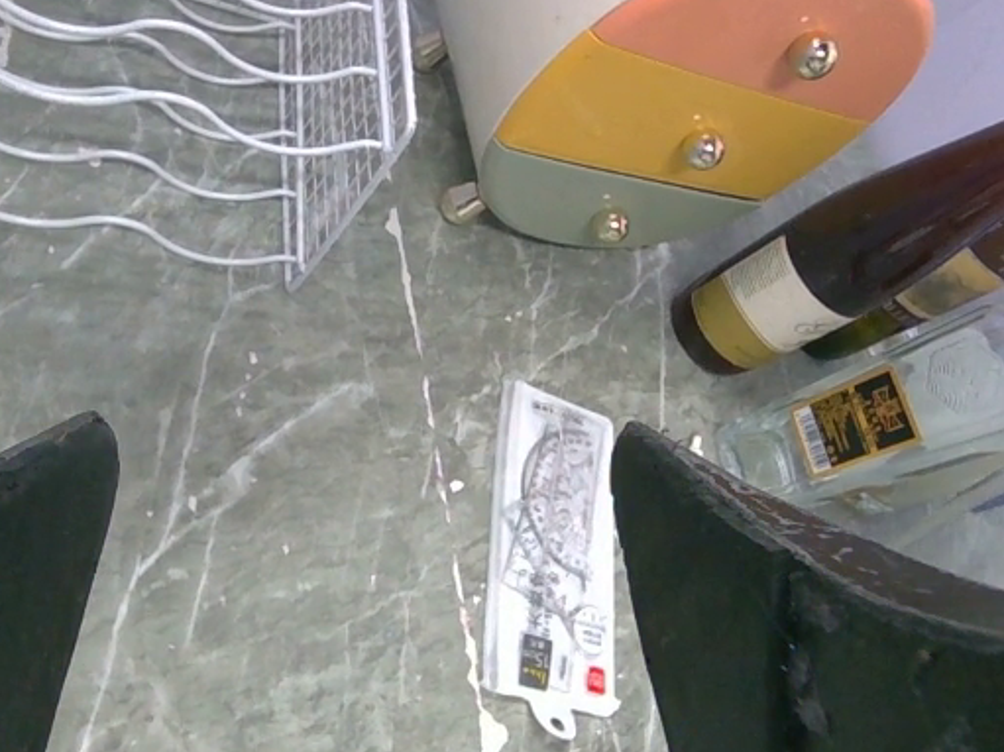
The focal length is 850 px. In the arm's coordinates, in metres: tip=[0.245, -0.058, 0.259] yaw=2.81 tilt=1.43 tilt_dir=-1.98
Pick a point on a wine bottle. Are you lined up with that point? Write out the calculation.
Wine bottle: at (865, 244)
Spot straight below the gripper: (91, 651)
Offset right in the picture: about 0.366 m
Offset up in the picture: about 0.233 m
Picture right, in the arm's axes = (cos(yaw), sin(yaw)) = (cos(2.81), sin(2.81)) = (-0.946, 0.326)
Picture up, in the arm's axes = (-sin(yaw), cos(yaw)) = (-0.326, -0.946)
Move = offset right * picture right + offset up * picture up = 0.366 * (-0.946, 0.326) + 0.233 * (-0.326, -0.946) = (-0.422, -0.101) m
Goal = tip + move = (0.245, -0.058) + (-0.422, -0.101) = (-0.177, -0.159) m
Length of the move = sqrt((-0.422)^2 + (-0.101)^2) = 0.434 m
Lined up (within 0.02 m)? 0.434 >= 0.02, so no
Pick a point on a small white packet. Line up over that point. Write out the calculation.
Small white packet: at (547, 641)
Spot straight below the gripper: (91, 651)
Offset right in the picture: about 0.226 m
Offset up in the picture: about 0.024 m
Picture right, in the arm's axes = (cos(yaw), sin(yaw)) = (cos(2.81), sin(2.81)) = (-0.946, 0.326)
Picture up, in the arm's axes = (-sin(yaw), cos(yaw)) = (-0.326, -0.946)
Move = offset right * picture right + offset up * picture up = 0.226 * (-0.946, 0.326) + 0.024 * (-0.326, -0.946) = (-0.222, 0.051) m
Goal = tip + move = (0.245, -0.058) + (-0.222, 0.051) = (0.023, -0.007) m
Length of the move = sqrt((-0.222)^2 + 0.051^2) = 0.228 m
Lined up before the move (within 0.02 m)? 0.228 >= 0.02, so no
